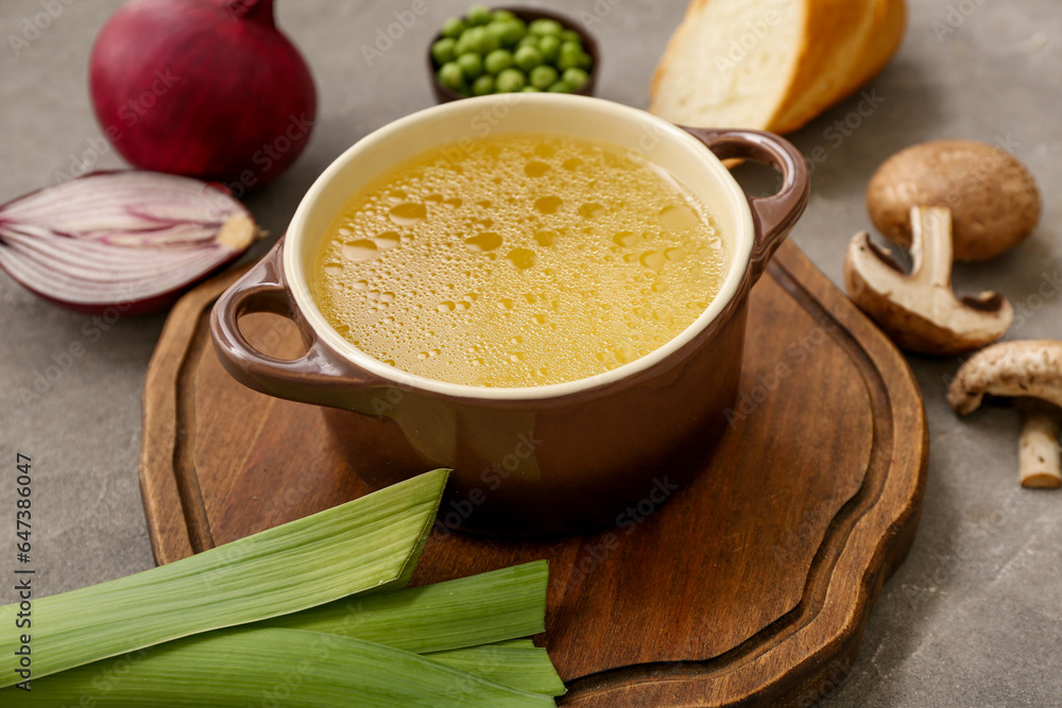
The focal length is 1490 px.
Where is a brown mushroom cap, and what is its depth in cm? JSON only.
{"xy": [960, 189], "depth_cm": 44.8}
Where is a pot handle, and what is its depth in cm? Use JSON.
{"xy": [272, 370], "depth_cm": 33.8}
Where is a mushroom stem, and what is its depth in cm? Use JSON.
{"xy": [931, 246], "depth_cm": 44.0}
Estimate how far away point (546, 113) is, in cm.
39.9
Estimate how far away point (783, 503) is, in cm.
37.8
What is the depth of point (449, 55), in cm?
50.5
